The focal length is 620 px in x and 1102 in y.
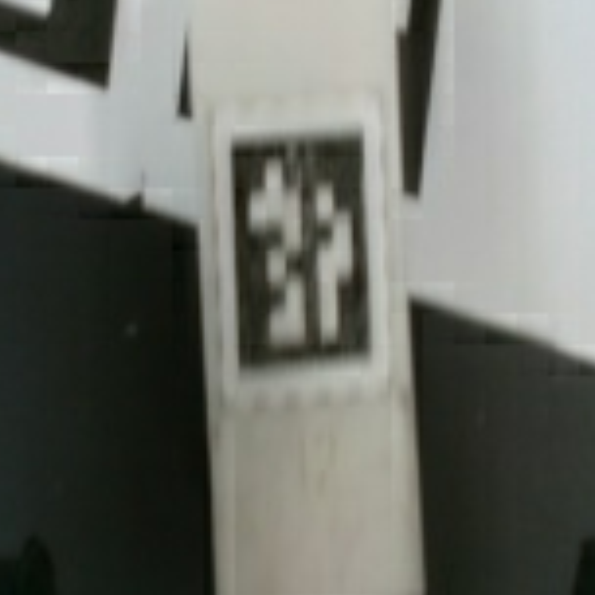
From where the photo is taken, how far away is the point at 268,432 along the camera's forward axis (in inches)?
3.49

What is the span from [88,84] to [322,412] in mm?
58

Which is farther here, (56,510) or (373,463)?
(56,510)

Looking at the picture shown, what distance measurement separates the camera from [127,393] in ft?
0.380

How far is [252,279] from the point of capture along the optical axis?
0.290ft

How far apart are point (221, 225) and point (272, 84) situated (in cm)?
1.4

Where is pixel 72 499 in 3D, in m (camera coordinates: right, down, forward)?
(-0.042, 0.021, 0.115)

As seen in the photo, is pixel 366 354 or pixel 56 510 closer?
pixel 366 354

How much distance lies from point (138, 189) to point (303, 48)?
4.1 cm

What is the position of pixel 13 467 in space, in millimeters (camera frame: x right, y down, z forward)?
(-53, 18, 114)

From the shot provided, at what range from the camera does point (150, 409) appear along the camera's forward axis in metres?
0.116

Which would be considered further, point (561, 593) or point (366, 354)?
point (561, 593)

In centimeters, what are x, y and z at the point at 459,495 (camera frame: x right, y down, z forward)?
(3.2, 2.2, 12.3)

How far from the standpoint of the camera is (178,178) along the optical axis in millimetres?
116

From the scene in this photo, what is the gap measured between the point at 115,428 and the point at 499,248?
77mm

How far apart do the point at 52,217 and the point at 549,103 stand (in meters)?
0.096

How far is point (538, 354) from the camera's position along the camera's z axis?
0.407 ft

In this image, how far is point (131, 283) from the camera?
0.116m

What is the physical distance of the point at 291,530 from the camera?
3.50 inches

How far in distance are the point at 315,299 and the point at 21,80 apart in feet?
0.205

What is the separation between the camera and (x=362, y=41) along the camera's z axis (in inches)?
3.52
